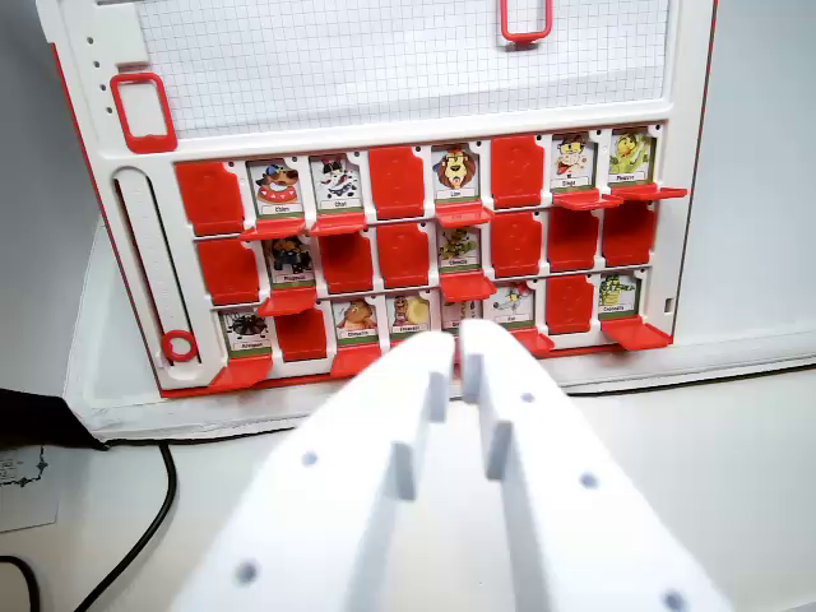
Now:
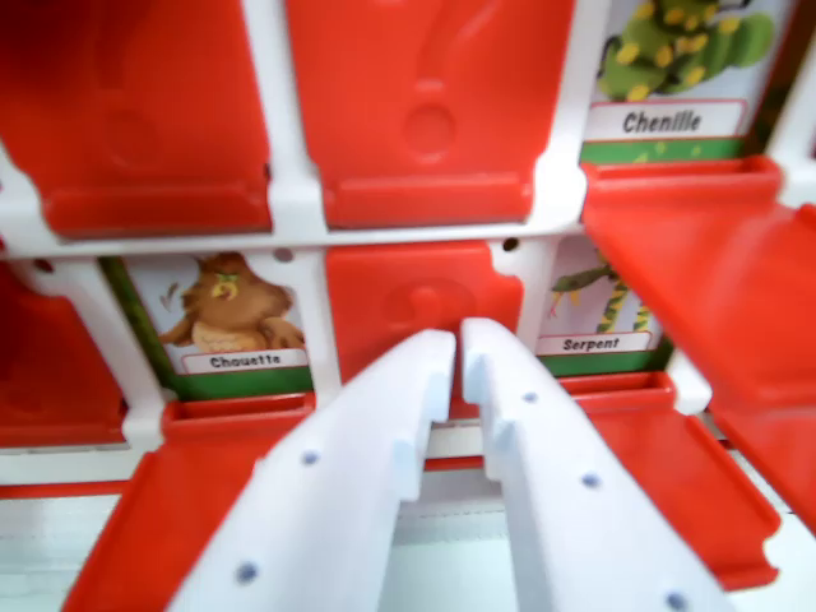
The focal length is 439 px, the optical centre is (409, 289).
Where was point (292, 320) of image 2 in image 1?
[372, 318]
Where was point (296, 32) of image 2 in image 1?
[379, 252]
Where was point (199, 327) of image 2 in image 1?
[346, 322]
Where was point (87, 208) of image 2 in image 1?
[336, 286]
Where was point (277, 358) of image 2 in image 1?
[366, 332]
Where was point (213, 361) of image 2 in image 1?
[349, 333]
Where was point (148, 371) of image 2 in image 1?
[334, 333]
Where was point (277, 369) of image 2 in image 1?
[366, 336]
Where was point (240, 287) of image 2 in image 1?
[359, 308]
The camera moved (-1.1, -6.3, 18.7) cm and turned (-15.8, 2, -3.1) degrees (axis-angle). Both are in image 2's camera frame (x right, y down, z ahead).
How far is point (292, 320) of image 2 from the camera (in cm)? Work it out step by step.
Same point in image 1: (372, 318)
Lens distortion: small
With the camera's turn undone = (372, 318) rotated by (15.8, -2, 3.1) degrees = (357, 193)
Shift in y = 193 - 320 = -127 px
Pixels from centre = 193 - 289 = -96 px
Depth = (focal length × move down - pixels from centre × move ahead) / shift = (439 × (-6.3) - (-96) × 18.7) / (-127) = (-2765.7 - (-1795.2)) / (-127) = -970.5 / (-127) = 7.6 cm
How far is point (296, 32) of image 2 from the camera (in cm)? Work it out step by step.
Same point in image 1: (379, 252)
Lens distortion: small
With the camera's turn undone = (379, 252) rotated by (15.8, -2, 3.1) degrees = (367, 121)
Shift in y = 121 - 32 = 89 px
Pixels from centre = 121 - 289 = -168 px
Depth = (focal length × move down - pixels from centre × move ahead) / shift = (439 × (-6.3) - (-168) × 18.7) / 89 = (-2765.7 - (-3141.6)) / 89 = 375.9 / 89 = 4.2 cm
